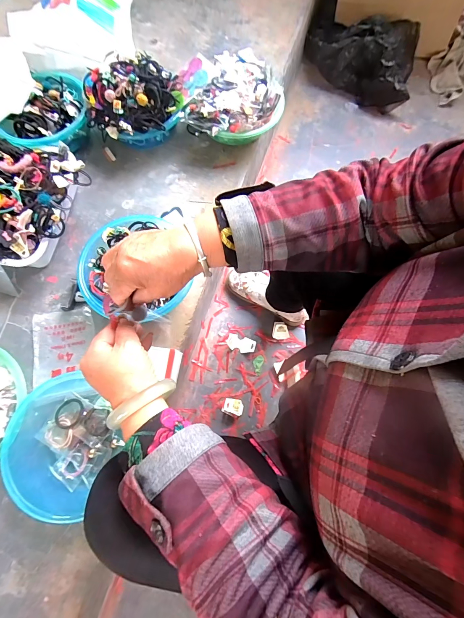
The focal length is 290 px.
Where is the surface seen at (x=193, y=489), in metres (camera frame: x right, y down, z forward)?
(-0.032, 0.152, 0.247)

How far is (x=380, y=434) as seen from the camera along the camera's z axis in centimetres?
18.9

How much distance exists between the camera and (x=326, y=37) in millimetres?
1016

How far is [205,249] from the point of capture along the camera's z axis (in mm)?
299

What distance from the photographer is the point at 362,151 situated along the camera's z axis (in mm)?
1010

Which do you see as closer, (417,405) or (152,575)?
(417,405)

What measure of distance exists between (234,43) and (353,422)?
3.746ft

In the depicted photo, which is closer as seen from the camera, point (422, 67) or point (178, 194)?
point (178, 194)

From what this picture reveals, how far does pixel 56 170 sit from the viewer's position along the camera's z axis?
1.996 ft

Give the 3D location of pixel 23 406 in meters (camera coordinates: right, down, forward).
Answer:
(-0.358, 0.167, 0.504)

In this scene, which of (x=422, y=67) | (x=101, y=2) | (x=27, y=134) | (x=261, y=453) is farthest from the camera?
(x=422, y=67)

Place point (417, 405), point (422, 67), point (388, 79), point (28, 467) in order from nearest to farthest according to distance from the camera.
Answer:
1. point (417, 405)
2. point (28, 467)
3. point (388, 79)
4. point (422, 67)

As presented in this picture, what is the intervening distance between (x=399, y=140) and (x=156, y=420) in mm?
1204

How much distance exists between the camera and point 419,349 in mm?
190

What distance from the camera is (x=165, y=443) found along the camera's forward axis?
0.860 ft

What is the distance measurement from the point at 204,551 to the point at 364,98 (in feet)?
4.339

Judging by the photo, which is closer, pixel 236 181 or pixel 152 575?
pixel 152 575

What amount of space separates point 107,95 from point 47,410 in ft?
2.147

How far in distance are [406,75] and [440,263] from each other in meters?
1.227

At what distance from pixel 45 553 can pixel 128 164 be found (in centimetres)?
82.5

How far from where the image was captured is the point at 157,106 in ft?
2.142

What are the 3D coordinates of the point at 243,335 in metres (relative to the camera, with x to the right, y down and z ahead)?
(0.030, 0.073, 0.801)

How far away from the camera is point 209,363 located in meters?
0.777
